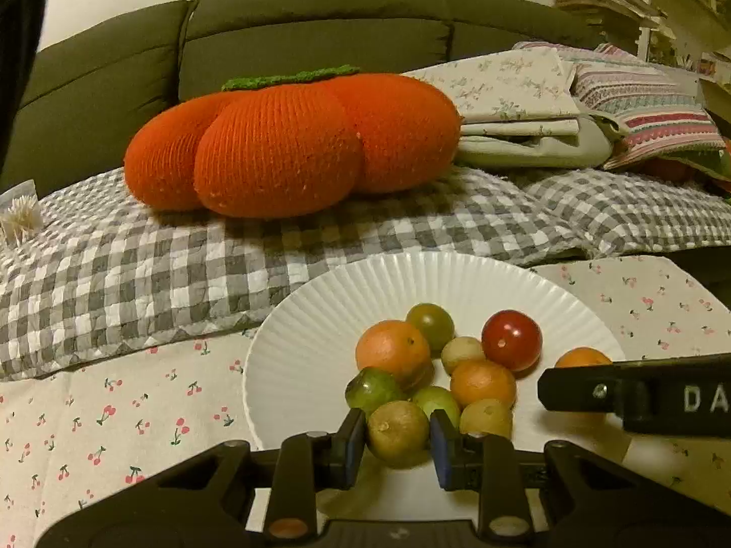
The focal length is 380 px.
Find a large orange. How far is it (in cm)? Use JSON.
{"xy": [393, 346], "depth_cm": 20.2}
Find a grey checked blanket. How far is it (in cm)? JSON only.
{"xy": [110, 278], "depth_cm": 23.6}
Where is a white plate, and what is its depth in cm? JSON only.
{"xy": [301, 362], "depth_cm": 20.7}
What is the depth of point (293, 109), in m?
0.242
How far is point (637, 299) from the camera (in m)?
0.300
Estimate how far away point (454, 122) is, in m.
0.308
